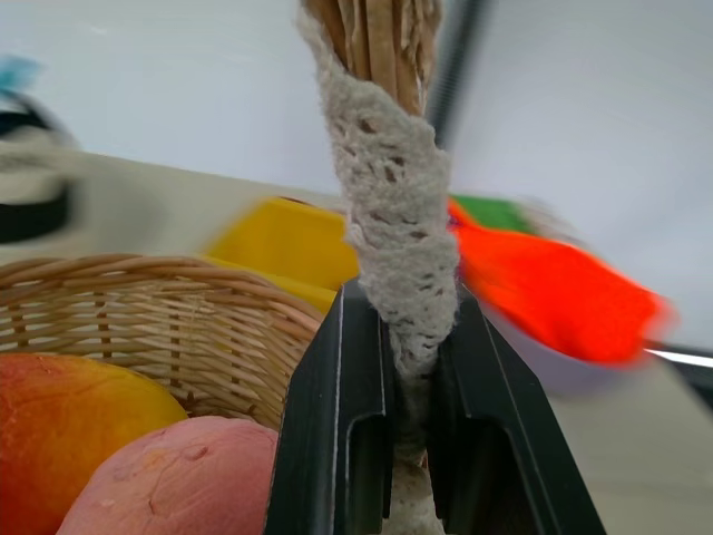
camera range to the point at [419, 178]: 61 millimetres
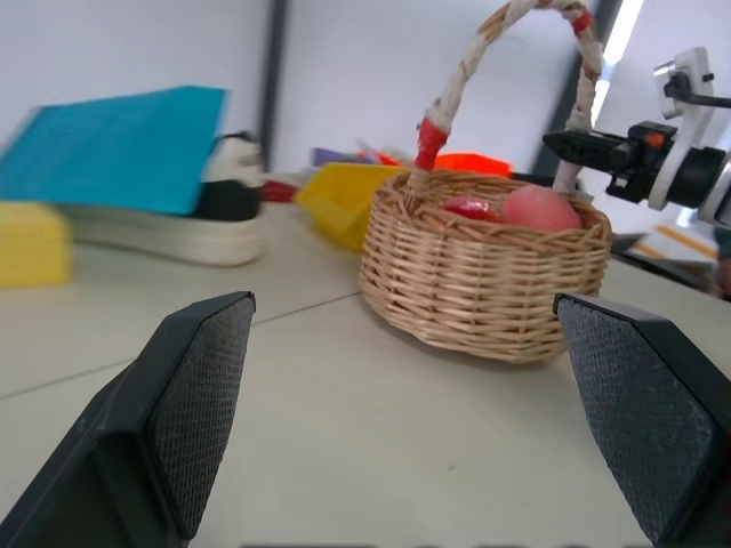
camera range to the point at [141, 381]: 62 millimetres
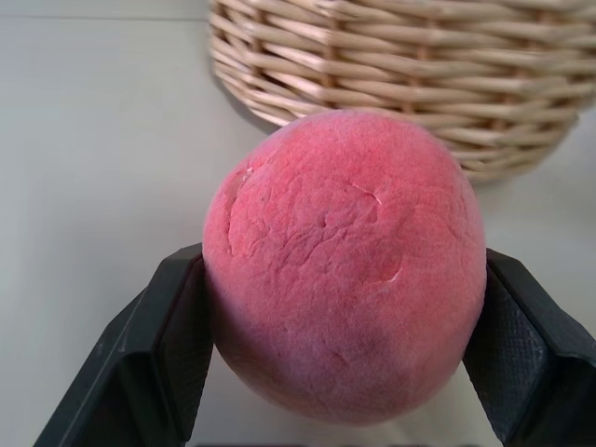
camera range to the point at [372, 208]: 67 millimetres
